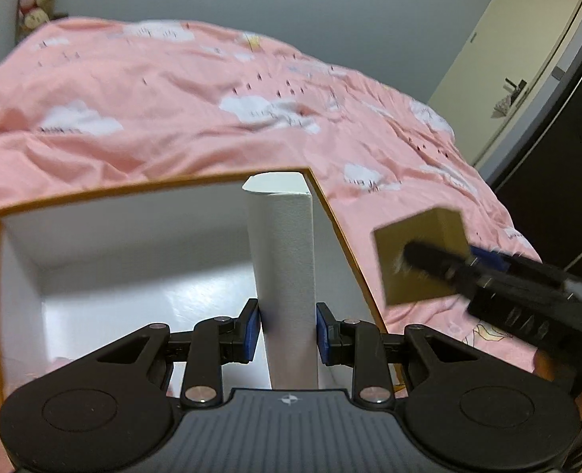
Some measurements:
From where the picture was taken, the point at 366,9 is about 159 cm away.
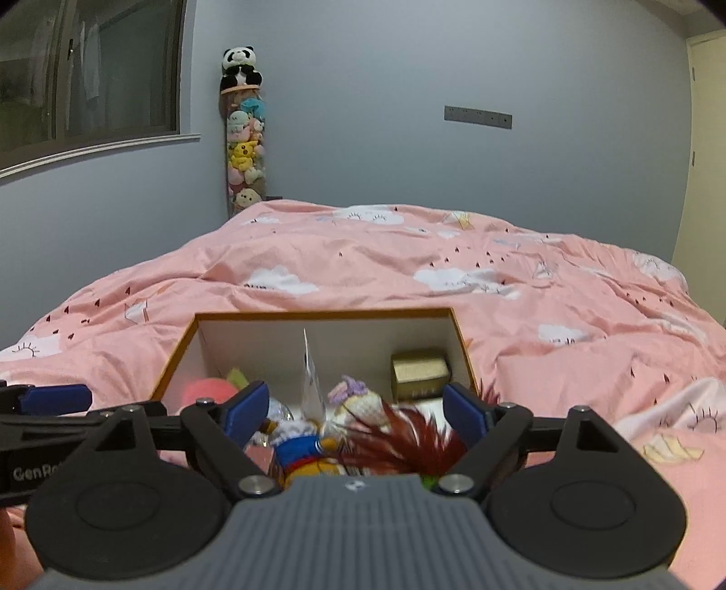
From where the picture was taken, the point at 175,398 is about 31 cm away.
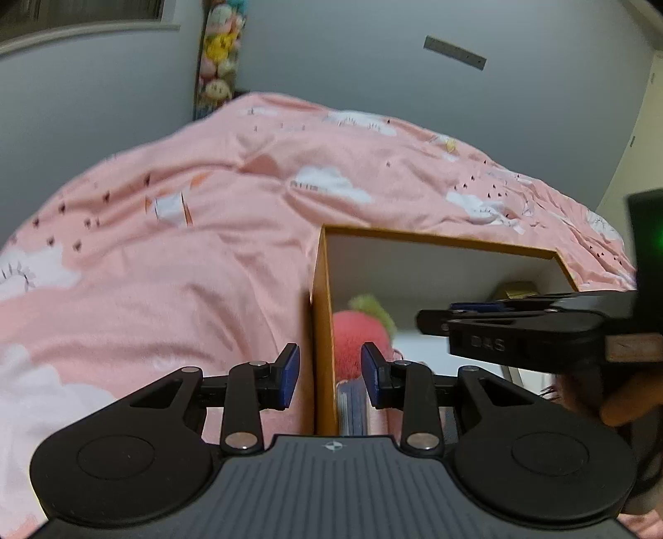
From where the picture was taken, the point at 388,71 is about 166 cm away.
